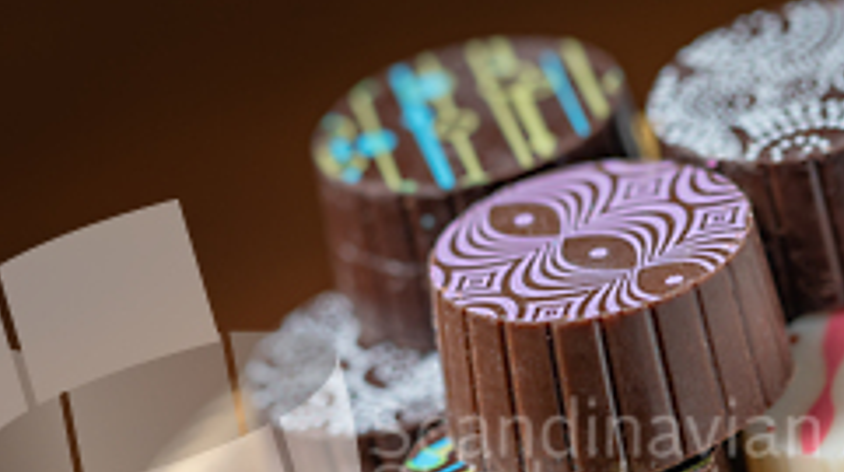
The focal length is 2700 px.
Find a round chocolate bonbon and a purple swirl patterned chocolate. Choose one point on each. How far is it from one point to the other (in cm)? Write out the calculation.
Round chocolate bonbon: pixel (842, 141), depth ~ 21.8 cm
Purple swirl patterned chocolate: pixel (604, 323), depth ~ 20.1 cm
Offset across the image ~ 2.6 cm
Depth offset = 21.8 - 20.1 = 1.7 cm
Straight-line distance = sqrt(offset across the image**2 + depth offset**2) = sqrt(2.6**2 + 1.7**2) = 3.1 cm
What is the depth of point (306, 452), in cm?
23.1
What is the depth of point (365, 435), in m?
0.226
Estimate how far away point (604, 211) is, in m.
0.215
